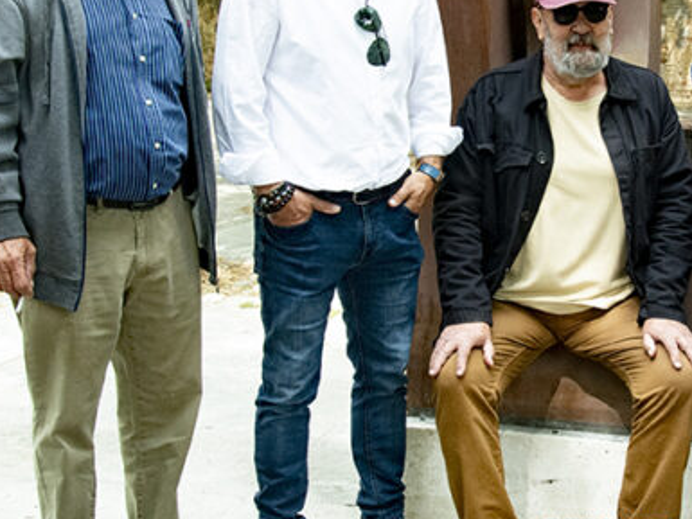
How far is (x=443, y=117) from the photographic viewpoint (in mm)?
3562

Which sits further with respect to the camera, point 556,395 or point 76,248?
point 556,395

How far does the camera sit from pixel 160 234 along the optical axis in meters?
3.30

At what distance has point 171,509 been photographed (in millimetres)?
3529

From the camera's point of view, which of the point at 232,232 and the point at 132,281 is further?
the point at 232,232

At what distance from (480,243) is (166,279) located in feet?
2.56

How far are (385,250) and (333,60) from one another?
1.61 ft

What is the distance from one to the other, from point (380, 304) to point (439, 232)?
236 millimetres

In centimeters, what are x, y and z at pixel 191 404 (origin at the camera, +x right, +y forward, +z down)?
(-37, 348, 35)

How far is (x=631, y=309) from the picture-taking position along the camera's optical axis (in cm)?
355

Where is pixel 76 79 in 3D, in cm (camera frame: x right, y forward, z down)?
(-57, 313, -39)

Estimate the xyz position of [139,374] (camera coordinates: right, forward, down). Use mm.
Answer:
(-477, 3397, 269)

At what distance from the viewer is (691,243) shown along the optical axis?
3.53 meters

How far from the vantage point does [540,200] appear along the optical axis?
349 cm

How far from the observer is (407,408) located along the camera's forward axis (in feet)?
12.8

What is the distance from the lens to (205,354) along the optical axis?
19.7 ft

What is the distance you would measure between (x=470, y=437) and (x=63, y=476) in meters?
0.94

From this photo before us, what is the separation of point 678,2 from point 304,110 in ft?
38.8

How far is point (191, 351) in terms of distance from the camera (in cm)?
341

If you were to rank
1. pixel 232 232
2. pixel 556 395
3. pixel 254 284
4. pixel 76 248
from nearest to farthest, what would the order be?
1. pixel 76 248
2. pixel 556 395
3. pixel 254 284
4. pixel 232 232

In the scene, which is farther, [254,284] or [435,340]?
[254,284]

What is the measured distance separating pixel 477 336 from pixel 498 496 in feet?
1.30

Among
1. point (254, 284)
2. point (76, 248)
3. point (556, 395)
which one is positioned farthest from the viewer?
point (254, 284)
